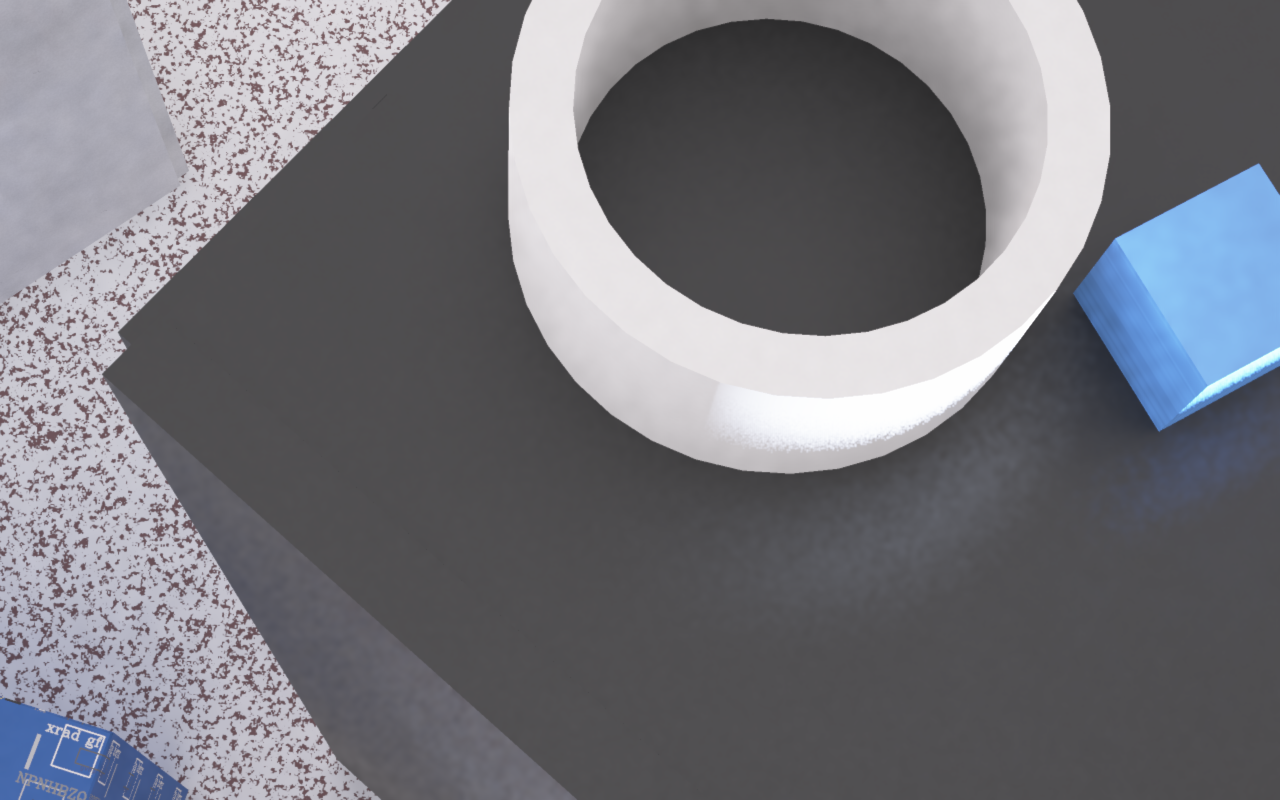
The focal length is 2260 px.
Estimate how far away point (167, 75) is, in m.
1.021
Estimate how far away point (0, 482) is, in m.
0.966
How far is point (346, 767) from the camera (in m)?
0.936
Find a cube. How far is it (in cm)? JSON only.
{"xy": [1193, 297], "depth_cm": 37.5}
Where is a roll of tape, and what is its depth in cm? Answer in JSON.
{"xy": [769, 380], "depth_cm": 34.7}
